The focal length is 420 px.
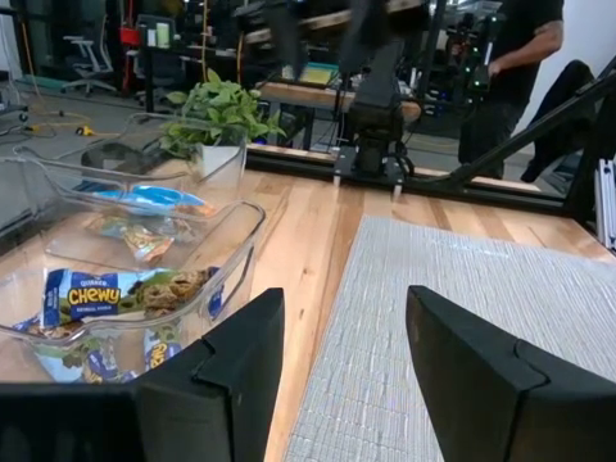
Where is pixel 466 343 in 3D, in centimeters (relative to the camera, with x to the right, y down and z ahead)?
(2.8, 2.0, 7.3)

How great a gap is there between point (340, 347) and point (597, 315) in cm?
29.2

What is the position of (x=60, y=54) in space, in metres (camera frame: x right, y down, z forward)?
(-3.075, -2.196, 5.168)

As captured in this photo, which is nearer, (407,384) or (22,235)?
(407,384)

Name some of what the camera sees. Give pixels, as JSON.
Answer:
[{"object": "blue bar", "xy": [154, 196]}, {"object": "person", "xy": [528, 51]}]

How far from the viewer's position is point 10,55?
4.76m

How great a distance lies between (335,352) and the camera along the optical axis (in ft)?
1.13

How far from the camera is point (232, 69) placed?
15.222 feet

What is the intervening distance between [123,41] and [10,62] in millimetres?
1304

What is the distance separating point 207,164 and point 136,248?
0.24 m

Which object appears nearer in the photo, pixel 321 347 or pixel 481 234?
pixel 321 347

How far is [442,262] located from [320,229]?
6.50 inches

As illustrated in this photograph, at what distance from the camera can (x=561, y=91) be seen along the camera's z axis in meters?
2.76

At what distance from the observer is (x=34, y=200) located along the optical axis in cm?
44.9

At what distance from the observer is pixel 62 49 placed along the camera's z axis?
16.889 feet

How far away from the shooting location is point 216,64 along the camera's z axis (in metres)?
4.64

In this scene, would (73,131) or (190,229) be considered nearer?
(190,229)

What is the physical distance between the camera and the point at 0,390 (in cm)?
3.5
